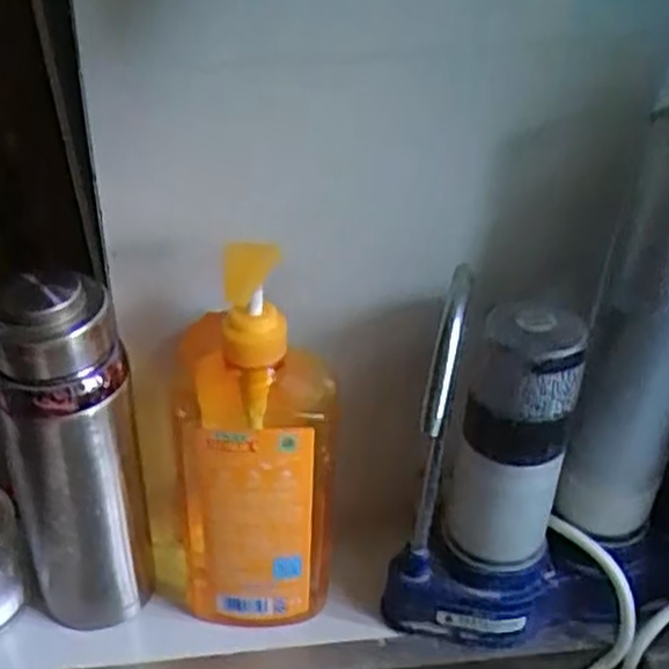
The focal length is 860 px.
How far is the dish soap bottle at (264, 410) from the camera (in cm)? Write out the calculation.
Edges: (254, 242), (254, 624)
Actual span ≈ 23.5 cm
Span in pixels = 624 - 242 = 382 px
Distance from the camera = focal length * actual span / span in pixels = 860 * 23.5 / 382 = 52.9 cm
